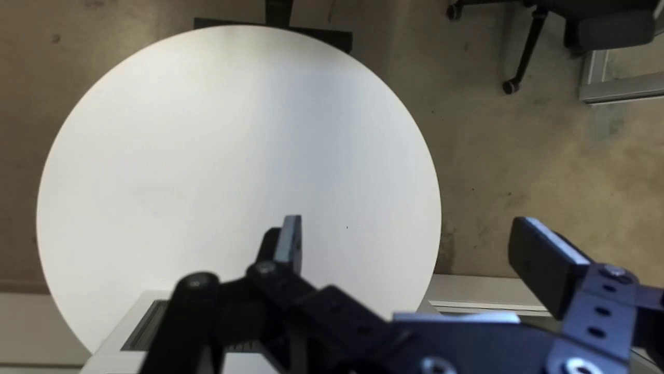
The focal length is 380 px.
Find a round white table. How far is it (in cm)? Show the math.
Pixel: (234, 156)
Opposite edges: (36, 228), (426, 144)
Size in the image = √((426 - 36)² + (228 - 144)²) = 399 px
Real size ≈ 86.4 cm
Distance from the camera = focal length × real size / size in the image = 380 × 86.4 / 399 = 82.3 cm
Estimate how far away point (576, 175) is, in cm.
179.7
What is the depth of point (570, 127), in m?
1.762
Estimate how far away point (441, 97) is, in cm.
164.9
